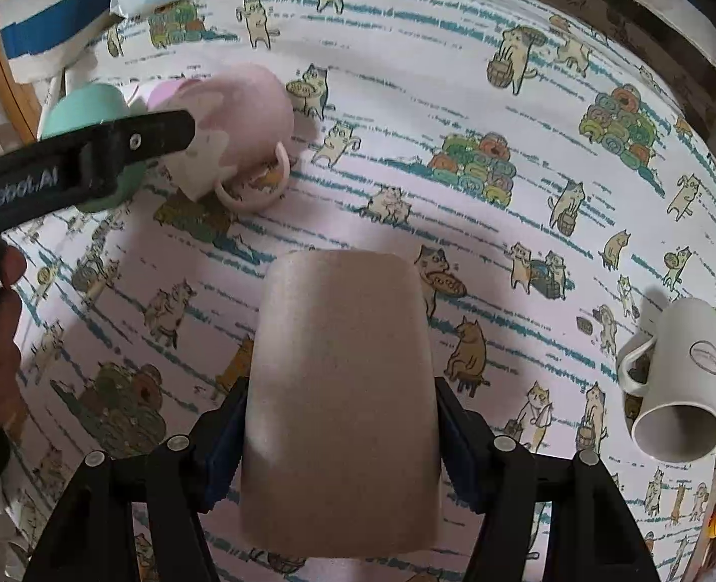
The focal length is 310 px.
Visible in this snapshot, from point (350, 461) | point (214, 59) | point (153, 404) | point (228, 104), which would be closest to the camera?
point (350, 461)

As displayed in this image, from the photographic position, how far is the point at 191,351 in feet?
0.506

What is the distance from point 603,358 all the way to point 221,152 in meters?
0.300

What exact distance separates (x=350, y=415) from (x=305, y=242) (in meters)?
0.136

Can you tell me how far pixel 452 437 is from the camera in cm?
8.3

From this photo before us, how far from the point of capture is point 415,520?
0.070m

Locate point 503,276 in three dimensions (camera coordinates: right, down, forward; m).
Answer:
(0.100, -0.011, 0.196)

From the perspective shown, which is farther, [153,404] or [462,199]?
[462,199]

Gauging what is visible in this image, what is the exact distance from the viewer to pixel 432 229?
210mm

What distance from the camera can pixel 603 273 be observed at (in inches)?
8.33

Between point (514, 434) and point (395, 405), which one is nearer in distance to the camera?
point (395, 405)

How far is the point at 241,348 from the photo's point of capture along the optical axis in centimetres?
15.9

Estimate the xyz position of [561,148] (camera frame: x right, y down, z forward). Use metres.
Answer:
(0.159, -0.111, 0.183)

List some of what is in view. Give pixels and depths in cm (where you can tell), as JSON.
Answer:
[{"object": "beige cup", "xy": [341, 389], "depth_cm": 8.5}, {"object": "white mug", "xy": [678, 380]}]

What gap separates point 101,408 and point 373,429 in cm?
16.9

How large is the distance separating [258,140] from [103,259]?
15.0cm

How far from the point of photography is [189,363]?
15.1 centimetres

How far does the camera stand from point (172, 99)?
148mm
